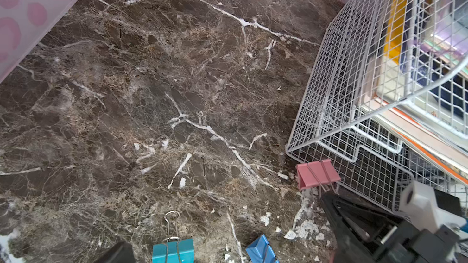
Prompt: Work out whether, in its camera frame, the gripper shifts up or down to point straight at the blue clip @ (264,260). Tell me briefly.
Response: Move down in the image.

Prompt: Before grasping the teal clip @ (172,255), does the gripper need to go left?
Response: yes

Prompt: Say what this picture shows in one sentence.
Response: A dark gripper is next to a pinkish-red clip on a brown marbled surface, with other clips and a white wire basket nearby.

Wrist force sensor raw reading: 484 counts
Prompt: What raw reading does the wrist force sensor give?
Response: The wrist force sensor reads 484 counts.

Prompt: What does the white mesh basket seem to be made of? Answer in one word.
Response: Metal

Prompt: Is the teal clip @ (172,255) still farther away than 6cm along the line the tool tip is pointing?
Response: yes

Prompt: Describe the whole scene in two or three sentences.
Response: A brown marbled surface with white veins fills most of the view, with teal, blue and pinkish-red clips near the bottom and right. A white wire mesh basket holding several items stands on the right, and part of a dark gripper shows at the lower right. A pale pink item with darker pink spots pokes into the top left corner.

